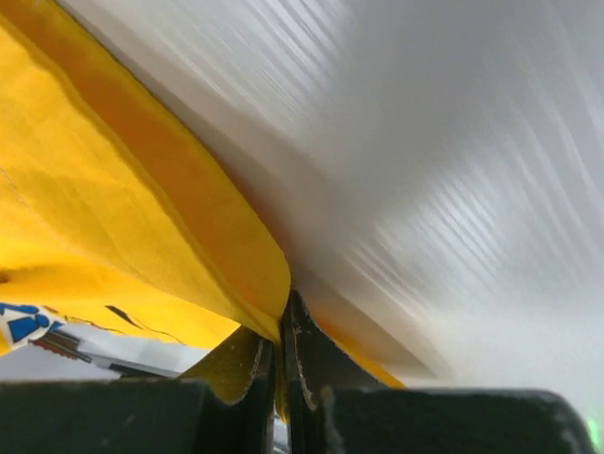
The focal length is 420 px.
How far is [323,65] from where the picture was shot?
6.6 centimetres

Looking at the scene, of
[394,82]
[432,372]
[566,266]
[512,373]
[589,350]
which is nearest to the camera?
[394,82]

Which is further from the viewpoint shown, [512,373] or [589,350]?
[512,373]

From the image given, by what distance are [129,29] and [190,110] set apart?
1.8 centimetres

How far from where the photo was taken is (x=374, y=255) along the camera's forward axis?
0.363 ft

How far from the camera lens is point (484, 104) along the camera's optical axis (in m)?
0.063

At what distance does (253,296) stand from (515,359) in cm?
9.1

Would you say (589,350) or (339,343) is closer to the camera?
(589,350)

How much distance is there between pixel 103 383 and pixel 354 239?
0.080m

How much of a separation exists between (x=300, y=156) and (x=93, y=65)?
0.046 m

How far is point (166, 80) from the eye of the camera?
8.1 centimetres

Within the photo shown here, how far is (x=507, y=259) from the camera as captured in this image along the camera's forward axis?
9.4cm

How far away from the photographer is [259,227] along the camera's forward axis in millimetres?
109

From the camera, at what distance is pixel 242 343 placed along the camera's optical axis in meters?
0.094

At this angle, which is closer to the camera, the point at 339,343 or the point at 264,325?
the point at 264,325

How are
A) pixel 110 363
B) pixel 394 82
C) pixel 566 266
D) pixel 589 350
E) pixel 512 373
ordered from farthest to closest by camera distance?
1. pixel 110 363
2. pixel 512 373
3. pixel 589 350
4. pixel 566 266
5. pixel 394 82

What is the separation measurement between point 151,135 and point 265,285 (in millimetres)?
47

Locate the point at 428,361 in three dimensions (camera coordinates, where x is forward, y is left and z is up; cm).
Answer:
(16.7, -5.0, -5.3)

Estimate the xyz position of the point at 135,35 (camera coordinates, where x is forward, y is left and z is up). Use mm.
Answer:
(75, 30, 34)

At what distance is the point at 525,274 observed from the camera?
0.316 ft

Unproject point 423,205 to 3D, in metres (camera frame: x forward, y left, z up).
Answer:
(0.087, -0.025, 0.004)

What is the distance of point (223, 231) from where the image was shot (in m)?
0.105
